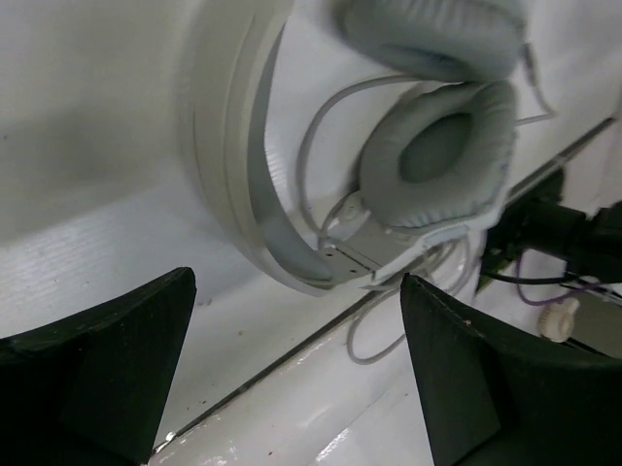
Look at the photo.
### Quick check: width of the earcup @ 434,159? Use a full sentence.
The earcup @ 434,159 has a width of 9 cm.

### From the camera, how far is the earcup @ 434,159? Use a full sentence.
The distance from the camera to the earcup @ 434,159 is 24 cm.

